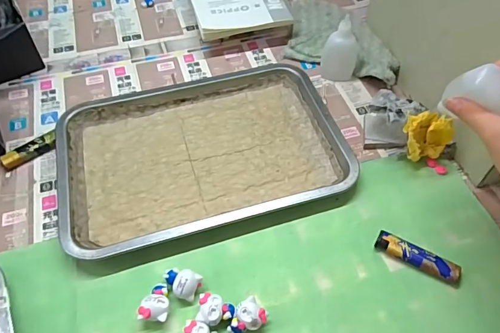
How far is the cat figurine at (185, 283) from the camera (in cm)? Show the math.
Edges: (163, 277), (202, 277)
Real span: about 3.5 cm
Span in the image = 202 - 163 = 39 px
Focal length: about 400 px
Distance = focal length * real span / span in the image = 400 * 3.5 / 39 = 35.9 cm
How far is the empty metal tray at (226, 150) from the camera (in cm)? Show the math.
Edges: (57, 232), (353, 150)
Real span: about 35.2 cm
Span in the image = sqrt((353 - 57)^2 + (232 - 150)^2) = 307 px
Distance = focal length * real span / span in the image = 400 * 35.2 / 307 = 45.9 cm
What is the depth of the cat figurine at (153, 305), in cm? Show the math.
Edges: (159, 283), (159, 322)
Real span: about 3.4 cm
Span in the image = 322 - 283 = 39 px
Distance = focal length * real span / span in the image = 400 * 3.4 / 39 = 34.9 cm
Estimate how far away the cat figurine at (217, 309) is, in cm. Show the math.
Edges: (195, 316), (234, 315)
Real span: about 3.4 cm
Span in the image = sqrt((234 - 195)^2 + (316 - 315)^2) = 39 px
Distance = focal length * real span / span in the image = 400 * 3.4 / 39 = 34.9 cm
